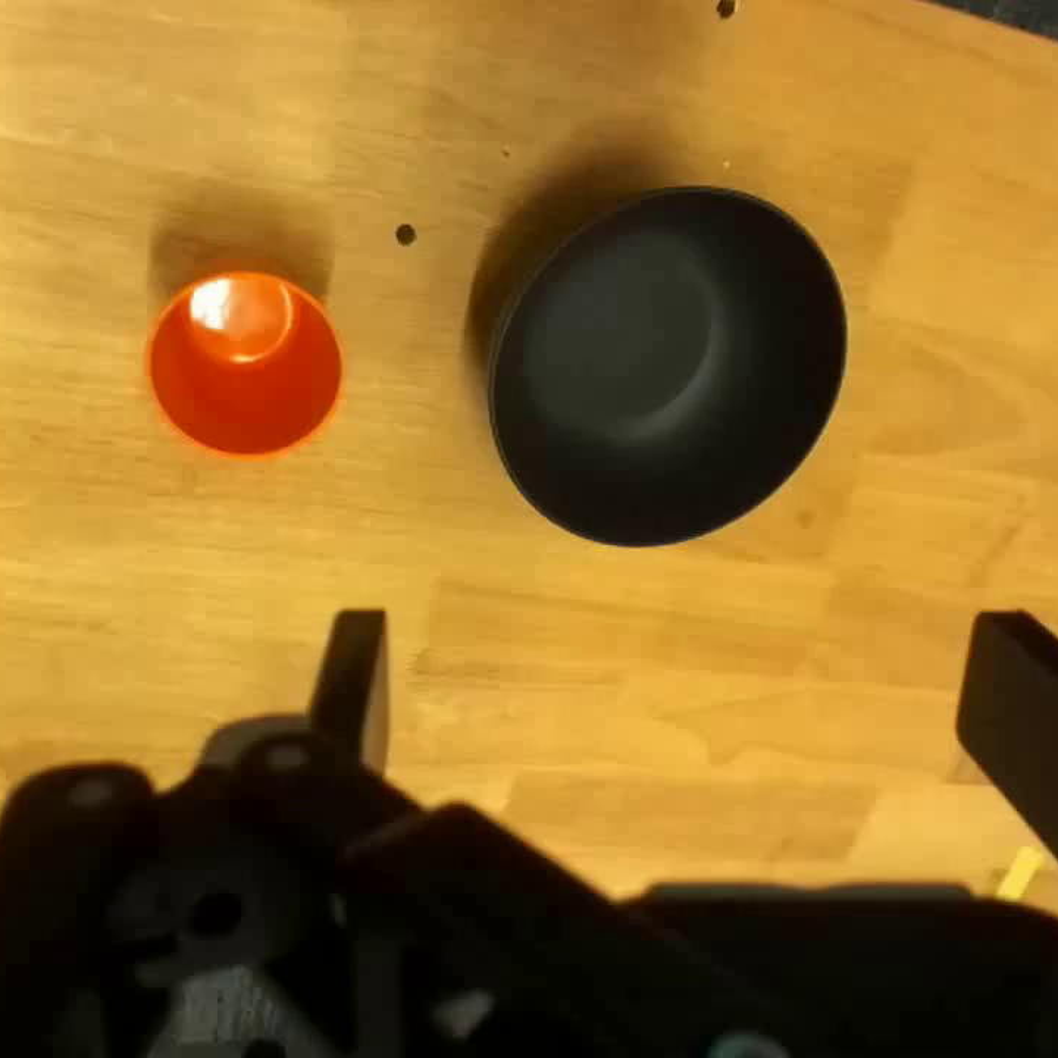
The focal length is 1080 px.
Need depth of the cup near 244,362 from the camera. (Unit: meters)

0.505 m.

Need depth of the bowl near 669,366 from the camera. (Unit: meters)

0.559 m.

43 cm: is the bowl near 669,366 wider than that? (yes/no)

No.

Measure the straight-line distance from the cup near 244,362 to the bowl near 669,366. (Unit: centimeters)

21.5 cm.

